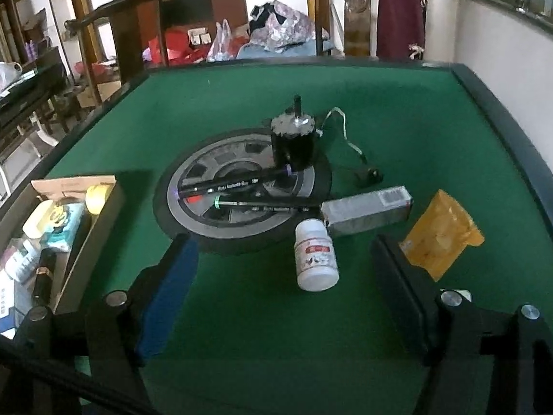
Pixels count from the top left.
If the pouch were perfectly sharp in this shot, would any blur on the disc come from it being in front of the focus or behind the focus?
Behind the focus.
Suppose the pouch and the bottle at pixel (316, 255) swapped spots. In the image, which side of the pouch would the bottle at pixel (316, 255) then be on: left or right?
Right.
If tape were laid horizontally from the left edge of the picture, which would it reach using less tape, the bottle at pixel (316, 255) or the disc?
The disc.
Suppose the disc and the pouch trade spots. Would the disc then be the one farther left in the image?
No.
